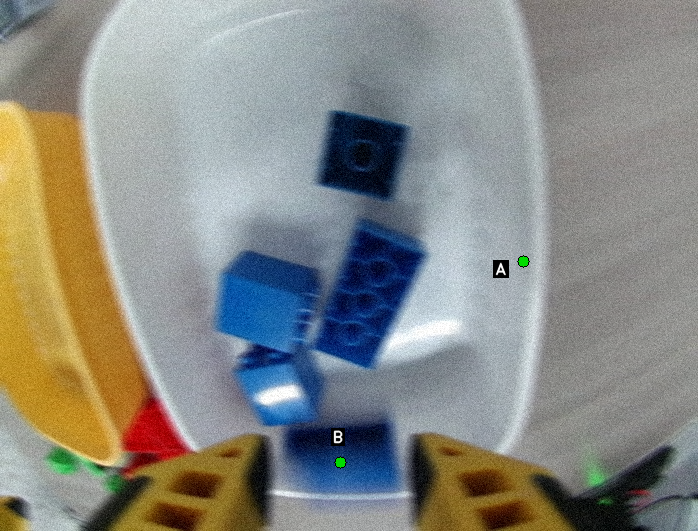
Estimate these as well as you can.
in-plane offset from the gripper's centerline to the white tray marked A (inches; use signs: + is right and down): 2, -1
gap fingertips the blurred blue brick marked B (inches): 4
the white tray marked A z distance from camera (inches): 5
